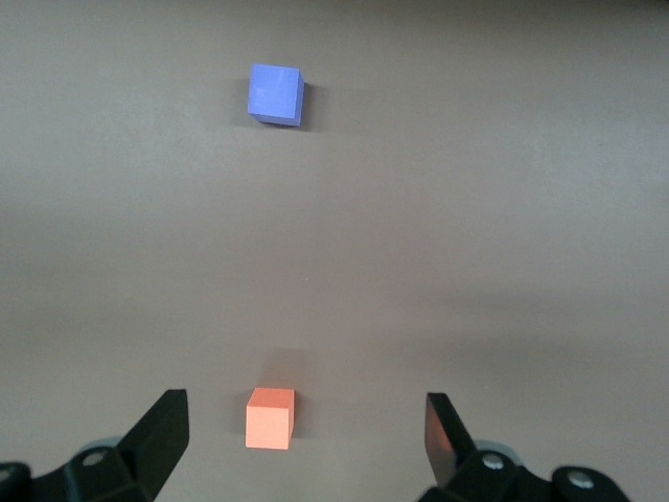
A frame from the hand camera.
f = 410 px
As viewed by the camera, the gripper fingers sit, relative to the blue block at (275,86), on the right.
Horizontal side of the fingertips where the orange block at (270,408) appears: left
Toward the blue block at (275,86), the orange block at (270,408) must move in the image in this vertical direction: up.
